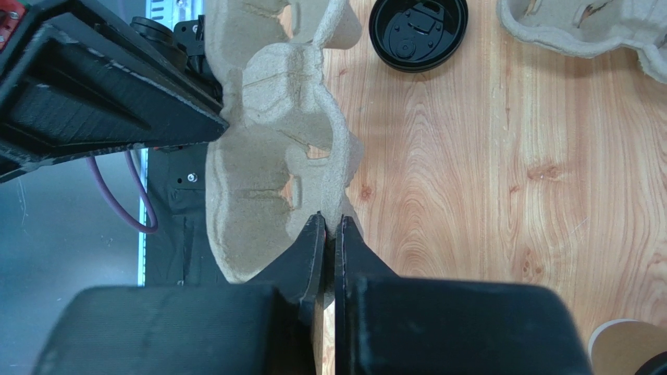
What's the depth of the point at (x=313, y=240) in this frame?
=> 111 mm.
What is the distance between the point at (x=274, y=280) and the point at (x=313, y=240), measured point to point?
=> 32 mm.
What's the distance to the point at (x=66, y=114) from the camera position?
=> 138 mm.
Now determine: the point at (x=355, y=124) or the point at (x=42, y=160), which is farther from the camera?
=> The point at (x=355, y=124).
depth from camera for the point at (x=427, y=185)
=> 338 mm.
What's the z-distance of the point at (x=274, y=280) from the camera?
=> 80 mm.
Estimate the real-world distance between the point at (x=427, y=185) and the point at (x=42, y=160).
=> 295 mm.
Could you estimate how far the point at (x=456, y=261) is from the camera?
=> 331 mm.
